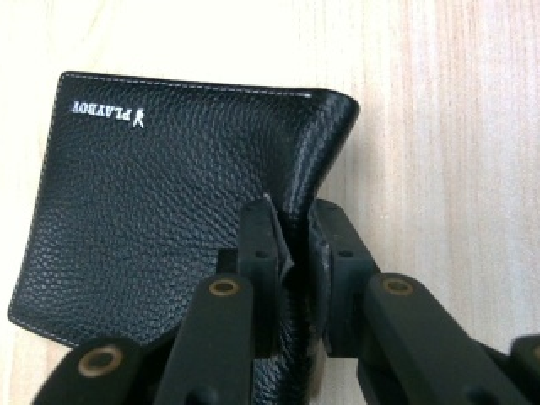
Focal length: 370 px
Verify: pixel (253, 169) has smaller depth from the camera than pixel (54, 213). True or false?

True

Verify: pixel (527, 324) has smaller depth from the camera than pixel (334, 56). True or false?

True

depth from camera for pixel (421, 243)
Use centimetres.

12 cm

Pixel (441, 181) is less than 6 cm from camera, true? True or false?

False

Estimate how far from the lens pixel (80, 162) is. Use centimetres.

12 cm

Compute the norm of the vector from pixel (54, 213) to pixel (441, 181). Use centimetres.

13 cm

